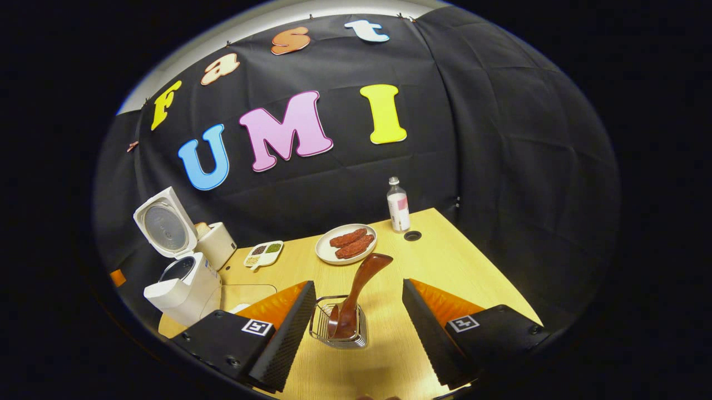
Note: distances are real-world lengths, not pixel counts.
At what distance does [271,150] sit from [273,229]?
406mm

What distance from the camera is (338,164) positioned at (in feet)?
2.314

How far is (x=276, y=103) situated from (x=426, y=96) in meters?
0.677

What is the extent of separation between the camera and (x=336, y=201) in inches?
29.96

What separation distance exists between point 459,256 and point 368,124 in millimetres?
635

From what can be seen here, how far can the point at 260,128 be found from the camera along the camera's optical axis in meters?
0.591

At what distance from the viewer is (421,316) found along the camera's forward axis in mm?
86

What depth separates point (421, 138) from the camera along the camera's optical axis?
28.11 inches

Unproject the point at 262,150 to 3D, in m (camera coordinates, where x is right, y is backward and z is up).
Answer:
(-0.393, -0.628, 0.254)

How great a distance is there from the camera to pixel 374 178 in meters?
0.750

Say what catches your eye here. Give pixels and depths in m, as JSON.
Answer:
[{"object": "chopstick holder", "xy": [340, 329], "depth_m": 0.199}, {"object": "table", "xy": [445, 250], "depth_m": 0.418}]

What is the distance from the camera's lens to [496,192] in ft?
1.952

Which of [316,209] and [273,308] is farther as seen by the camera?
[316,209]

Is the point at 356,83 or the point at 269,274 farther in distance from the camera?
the point at 356,83

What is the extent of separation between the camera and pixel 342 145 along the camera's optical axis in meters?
0.680

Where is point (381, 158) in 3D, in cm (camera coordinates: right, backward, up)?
(10.4, -72.2, 22.5)

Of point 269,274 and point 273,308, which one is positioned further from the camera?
point 269,274

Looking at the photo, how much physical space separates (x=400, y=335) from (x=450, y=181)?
0.822 metres
